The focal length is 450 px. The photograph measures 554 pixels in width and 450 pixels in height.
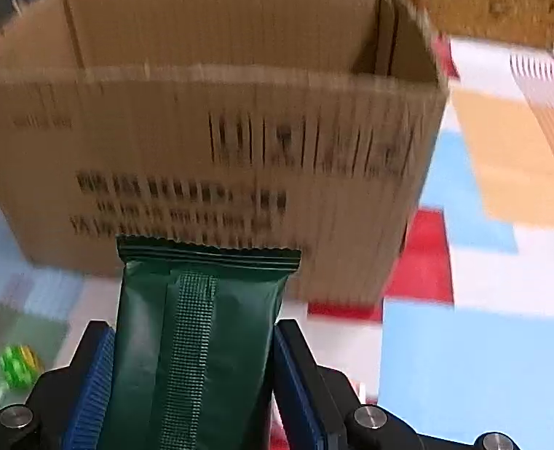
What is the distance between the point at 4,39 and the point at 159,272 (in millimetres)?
194

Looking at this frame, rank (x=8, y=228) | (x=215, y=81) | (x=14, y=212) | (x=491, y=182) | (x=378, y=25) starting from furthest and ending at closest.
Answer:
1. (x=491, y=182)
2. (x=8, y=228)
3. (x=378, y=25)
4. (x=14, y=212)
5. (x=215, y=81)

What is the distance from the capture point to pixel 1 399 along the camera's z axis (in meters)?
0.21

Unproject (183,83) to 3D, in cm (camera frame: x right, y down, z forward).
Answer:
(-3.4, -5.3, 16.0)

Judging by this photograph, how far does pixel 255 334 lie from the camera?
117mm

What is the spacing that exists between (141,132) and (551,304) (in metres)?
0.29

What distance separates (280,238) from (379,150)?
0.233ft

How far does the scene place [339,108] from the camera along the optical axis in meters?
0.16

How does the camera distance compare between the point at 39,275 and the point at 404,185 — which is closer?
the point at 404,185

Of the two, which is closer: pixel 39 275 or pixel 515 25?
pixel 39 275

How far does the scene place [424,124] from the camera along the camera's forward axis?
6.48 inches

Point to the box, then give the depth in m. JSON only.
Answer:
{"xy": [200, 147], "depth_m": 0.183}

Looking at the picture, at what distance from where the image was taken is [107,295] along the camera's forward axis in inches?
10.62

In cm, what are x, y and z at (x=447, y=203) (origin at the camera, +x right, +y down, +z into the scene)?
(13.4, -1.6, 33.4)

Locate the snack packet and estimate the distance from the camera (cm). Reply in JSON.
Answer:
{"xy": [193, 387], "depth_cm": 11.0}

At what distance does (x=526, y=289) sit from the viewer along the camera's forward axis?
0.28m

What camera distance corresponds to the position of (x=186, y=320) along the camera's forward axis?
0.382 feet

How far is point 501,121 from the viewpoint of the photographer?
412mm
